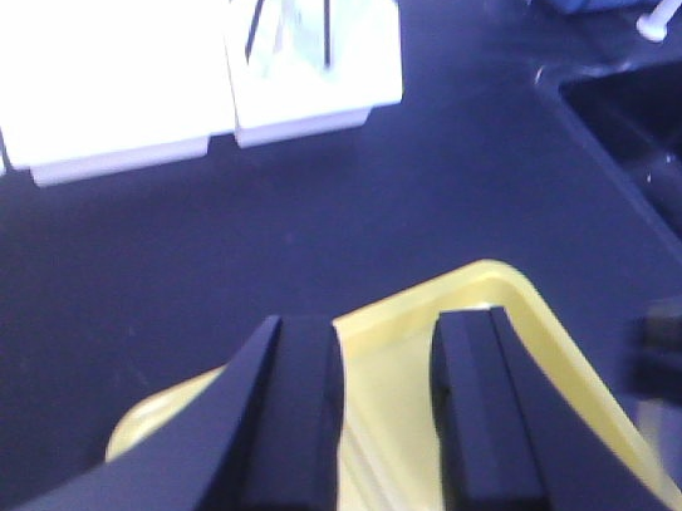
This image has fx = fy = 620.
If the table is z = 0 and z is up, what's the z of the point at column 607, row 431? 2.9 centimeters
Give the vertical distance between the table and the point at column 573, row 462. 36.0 centimeters
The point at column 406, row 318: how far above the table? 2.5 centimeters
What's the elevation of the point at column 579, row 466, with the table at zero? 36.1 centimeters
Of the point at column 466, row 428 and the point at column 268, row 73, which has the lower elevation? the point at column 268, row 73
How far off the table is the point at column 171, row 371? 0.0 centimeters
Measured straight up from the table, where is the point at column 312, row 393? 33.8 centimeters
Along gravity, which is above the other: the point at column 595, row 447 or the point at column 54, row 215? the point at column 595, row 447
